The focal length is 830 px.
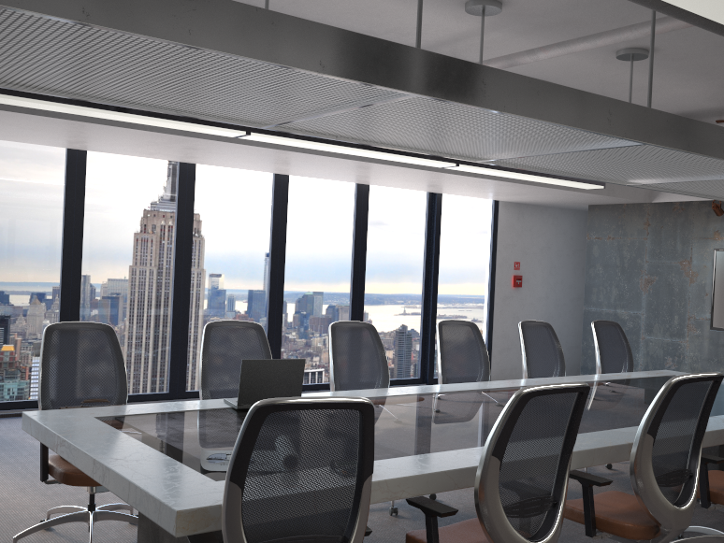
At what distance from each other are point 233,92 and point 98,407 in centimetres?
184

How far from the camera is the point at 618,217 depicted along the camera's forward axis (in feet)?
35.6

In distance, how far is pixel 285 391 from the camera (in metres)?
4.61

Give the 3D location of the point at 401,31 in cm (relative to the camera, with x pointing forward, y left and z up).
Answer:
(627, -30, 182)

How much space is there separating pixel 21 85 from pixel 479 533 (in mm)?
2862

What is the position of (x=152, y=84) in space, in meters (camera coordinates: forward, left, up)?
(3.67, 0.92, 0.82)

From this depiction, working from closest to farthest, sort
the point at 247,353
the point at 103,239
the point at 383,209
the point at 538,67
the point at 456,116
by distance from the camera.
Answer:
the point at 456,116 → the point at 247,353 → the point at 538,67 → the point at 103,239 → the point at 383,209

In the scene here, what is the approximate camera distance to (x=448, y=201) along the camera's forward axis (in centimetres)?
1096

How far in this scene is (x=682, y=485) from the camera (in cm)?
386

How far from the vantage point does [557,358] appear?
697cm

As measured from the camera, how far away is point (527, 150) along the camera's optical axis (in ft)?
16.6

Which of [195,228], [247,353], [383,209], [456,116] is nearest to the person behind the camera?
[456,116]

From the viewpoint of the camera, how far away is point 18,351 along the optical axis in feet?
26.0

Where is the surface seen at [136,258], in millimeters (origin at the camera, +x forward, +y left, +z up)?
(8568, 2312, 134)

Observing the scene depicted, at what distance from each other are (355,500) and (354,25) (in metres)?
4.34

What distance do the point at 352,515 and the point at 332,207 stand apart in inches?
292

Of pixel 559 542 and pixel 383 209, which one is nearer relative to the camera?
pixel 559 542

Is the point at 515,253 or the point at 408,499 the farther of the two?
the point at 515,253

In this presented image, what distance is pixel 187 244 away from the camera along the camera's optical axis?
8.87 m

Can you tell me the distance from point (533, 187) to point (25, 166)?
530 cm

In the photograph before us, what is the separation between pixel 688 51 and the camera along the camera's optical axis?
6403 mm

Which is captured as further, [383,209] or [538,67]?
[383,209]

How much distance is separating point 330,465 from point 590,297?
9081mm
